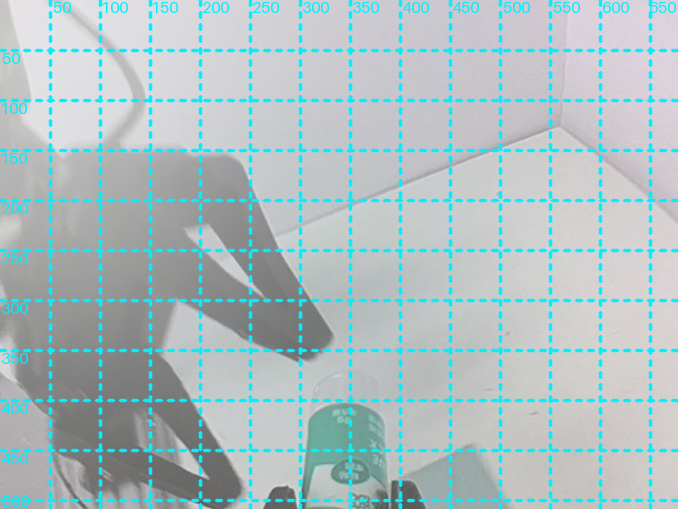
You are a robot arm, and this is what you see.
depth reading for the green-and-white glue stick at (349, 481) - 9 cm
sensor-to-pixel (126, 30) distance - 42 cm
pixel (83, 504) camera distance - 42 cm
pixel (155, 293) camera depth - 18 cm
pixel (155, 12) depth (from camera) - 42 cm
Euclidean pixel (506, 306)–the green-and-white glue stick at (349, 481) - 46 cm
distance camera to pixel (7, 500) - 44 cm
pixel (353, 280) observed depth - 59 cm
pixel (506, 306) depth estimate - 51 cm
